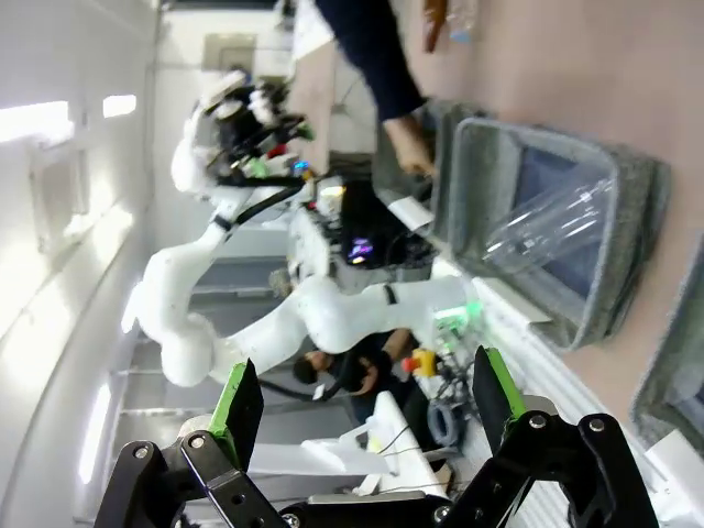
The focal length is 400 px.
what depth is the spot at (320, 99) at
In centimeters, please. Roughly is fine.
184 centimeters

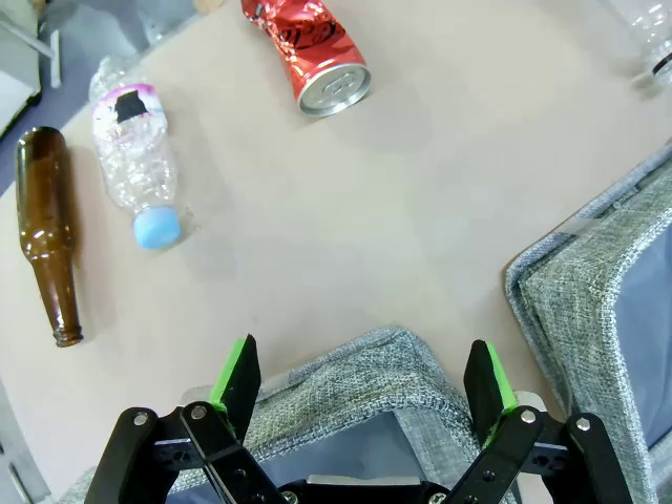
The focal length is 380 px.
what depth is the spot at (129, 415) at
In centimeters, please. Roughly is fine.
9 centimeters

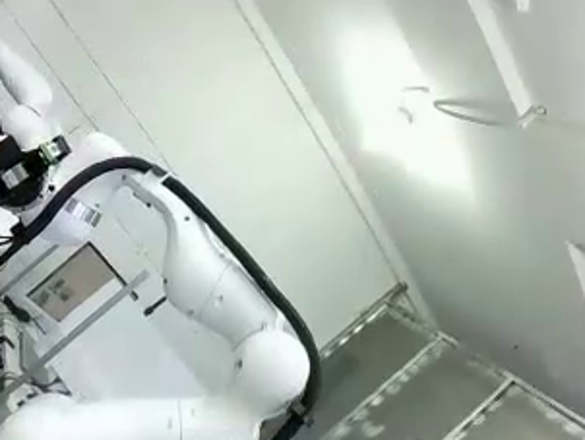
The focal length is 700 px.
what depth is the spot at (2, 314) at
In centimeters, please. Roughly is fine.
239 centimeters

